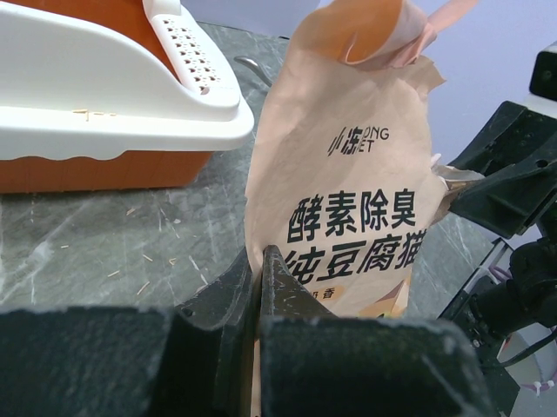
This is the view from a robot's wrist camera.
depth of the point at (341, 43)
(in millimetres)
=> 130 millimetres, roughly.
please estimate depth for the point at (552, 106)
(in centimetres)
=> Approximately 29 centimetres.
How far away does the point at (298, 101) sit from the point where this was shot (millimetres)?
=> Close to 123 millimetres.
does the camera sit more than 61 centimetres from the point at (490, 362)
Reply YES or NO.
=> NO
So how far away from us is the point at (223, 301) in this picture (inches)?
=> Depth: 3 inches.
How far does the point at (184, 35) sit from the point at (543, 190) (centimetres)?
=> roughly 39 centimetres
